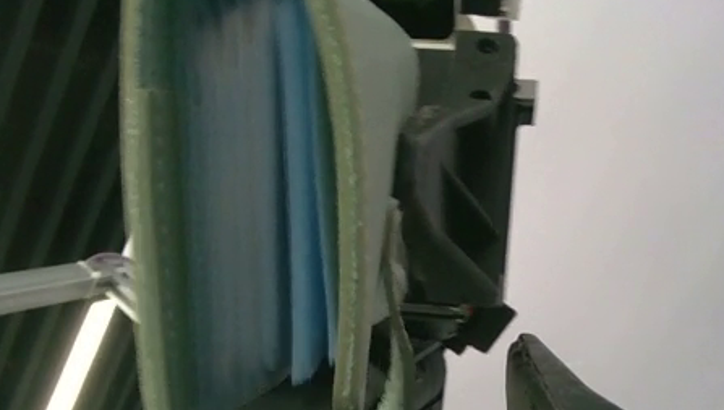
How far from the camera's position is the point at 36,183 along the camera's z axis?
2.314 m

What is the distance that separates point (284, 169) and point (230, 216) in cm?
1.0

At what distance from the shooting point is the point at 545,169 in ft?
2.052

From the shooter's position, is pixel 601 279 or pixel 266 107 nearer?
pixel 266 107

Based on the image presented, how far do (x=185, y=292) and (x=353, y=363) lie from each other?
0.026 meters

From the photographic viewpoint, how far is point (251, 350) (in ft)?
0.342

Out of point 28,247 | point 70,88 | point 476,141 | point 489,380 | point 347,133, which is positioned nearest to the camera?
point 347,133

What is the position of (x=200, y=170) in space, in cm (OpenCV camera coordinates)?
(-2.2, -0.4, 9.9)

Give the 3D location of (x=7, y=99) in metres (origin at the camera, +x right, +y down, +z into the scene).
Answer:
(-0.976, -0.287, 2.097)

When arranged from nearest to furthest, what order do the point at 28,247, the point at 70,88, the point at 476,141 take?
the point at 476,141, the point at 70,88, the point at 28,247

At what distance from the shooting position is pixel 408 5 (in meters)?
0.284

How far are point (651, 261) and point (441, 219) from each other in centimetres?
45.8

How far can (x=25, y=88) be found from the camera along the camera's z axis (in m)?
2.117

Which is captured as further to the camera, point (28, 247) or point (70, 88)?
point (28, 247)

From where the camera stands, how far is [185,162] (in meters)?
0.099

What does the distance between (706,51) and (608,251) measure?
0.185 m

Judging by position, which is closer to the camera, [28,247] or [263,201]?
[263,201]

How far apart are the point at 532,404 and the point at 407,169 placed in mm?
66

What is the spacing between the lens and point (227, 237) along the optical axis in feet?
0.332

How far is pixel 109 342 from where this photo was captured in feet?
10.369

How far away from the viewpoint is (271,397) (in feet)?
0.343

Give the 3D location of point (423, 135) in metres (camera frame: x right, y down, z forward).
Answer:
(0.014, -0.015, 0.158)

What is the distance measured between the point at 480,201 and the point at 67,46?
7.092 ft
